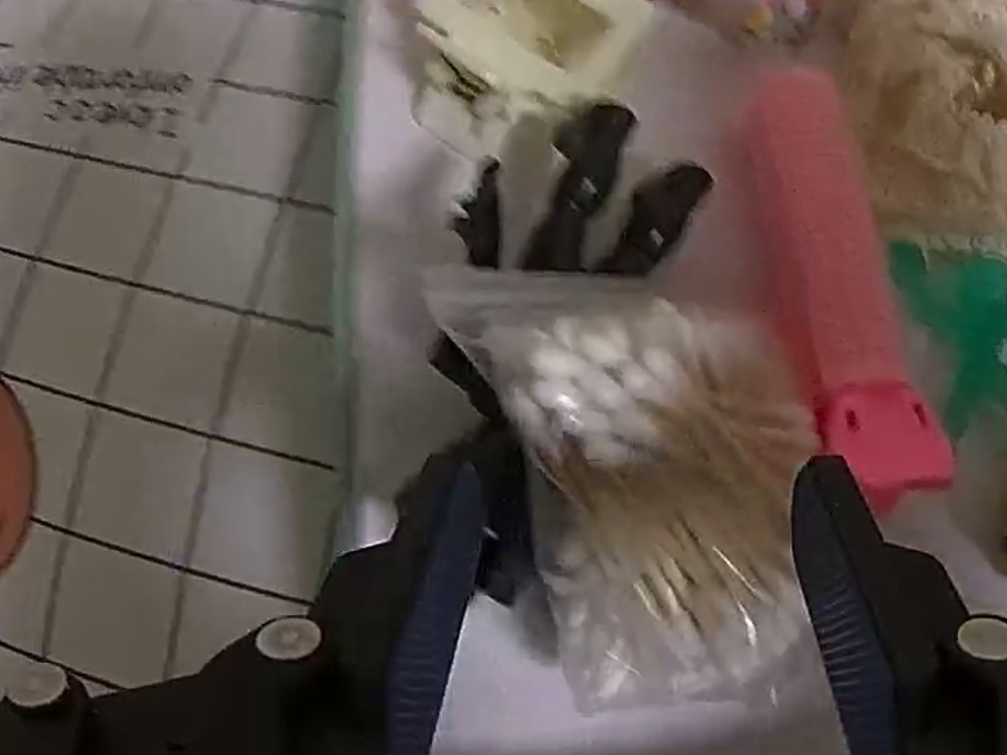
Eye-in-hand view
Width of the pink comb please. Report lengths in inches. A rough figure will do. Say it as you would aloud.
Answer: One inch.
Depth of the pink comb from the viewer, in inches? A rough figure will do. Say it as you would aloud.
Answer: Seven inches.
